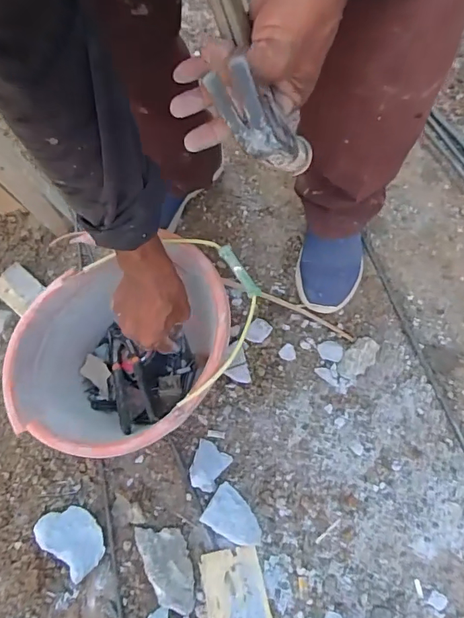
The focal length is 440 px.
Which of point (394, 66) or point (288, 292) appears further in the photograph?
point (288, 292)

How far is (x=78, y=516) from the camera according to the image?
2.058 ft

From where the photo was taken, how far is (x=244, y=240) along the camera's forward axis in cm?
81.3

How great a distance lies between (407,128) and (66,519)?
2.221 ft

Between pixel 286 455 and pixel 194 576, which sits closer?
pixel 194 576

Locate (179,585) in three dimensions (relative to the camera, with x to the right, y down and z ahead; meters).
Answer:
(-0.071, 0.378, 0.597)

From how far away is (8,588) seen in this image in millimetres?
614

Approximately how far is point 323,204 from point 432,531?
49.9 centimetres

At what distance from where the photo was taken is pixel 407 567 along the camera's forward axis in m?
0.607

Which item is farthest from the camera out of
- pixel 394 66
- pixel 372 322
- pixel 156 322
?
pixel 372 322

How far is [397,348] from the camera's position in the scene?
0.732m

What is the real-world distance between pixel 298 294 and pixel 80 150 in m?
0.497

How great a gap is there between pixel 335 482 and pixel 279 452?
93 mm

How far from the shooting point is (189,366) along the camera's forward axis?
70.1 cm

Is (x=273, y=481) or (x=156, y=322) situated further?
(x=273, y=481)

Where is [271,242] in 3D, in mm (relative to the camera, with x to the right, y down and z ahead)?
(73, -122, 807)

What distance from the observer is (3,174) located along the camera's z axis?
2.144ft

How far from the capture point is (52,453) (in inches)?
26.52

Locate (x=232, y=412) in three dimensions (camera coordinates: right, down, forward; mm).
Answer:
(1, 169, 709)

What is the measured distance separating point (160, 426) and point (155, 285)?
162mm

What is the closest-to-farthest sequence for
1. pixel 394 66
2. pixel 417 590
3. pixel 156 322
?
pixel 394 66 → pixel 156 322 → pixel 417 590

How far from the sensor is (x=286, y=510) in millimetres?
644

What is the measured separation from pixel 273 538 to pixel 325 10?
62.8cm
